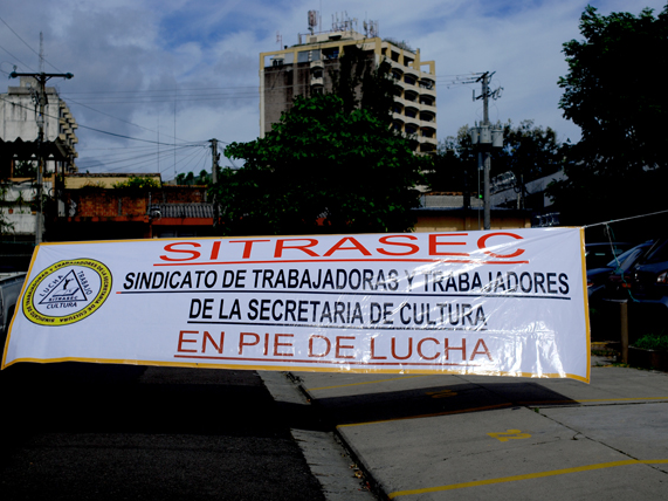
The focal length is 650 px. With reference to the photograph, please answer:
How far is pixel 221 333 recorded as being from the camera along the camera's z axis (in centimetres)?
642

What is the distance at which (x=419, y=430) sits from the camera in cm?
646

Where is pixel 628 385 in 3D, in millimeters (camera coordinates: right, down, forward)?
(3561, 1632, 7861)

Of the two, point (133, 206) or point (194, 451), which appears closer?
point (194, 451)

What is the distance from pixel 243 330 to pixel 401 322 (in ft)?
5.11

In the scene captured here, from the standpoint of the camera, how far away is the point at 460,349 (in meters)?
6.19

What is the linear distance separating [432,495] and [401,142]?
1339cm

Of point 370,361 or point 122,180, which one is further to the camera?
point 122,180

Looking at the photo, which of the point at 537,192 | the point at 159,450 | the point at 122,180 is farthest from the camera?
the point at 122,180

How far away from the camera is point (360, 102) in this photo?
27.5 m

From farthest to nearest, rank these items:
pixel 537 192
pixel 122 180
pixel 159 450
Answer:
pixel 122 180 → pixel 537 192 → pixel 159 450

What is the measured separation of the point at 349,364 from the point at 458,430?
4.14 feet

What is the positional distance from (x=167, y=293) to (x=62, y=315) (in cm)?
108

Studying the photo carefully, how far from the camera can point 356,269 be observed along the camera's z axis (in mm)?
6639

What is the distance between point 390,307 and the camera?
21.0ft

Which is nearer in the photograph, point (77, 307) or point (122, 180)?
point (77, 307)

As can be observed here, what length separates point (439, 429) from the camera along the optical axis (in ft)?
21.1

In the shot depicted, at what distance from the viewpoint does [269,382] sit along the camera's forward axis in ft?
32.3

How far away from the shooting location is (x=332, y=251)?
684 centimetres

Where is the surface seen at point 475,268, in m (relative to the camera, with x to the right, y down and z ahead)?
(1.43, 0.18, 6.55)

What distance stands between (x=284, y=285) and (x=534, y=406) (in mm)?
2967

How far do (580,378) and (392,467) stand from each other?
2.05 meters

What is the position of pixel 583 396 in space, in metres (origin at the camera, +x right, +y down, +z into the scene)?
(2.84, 1.66, 7.41)
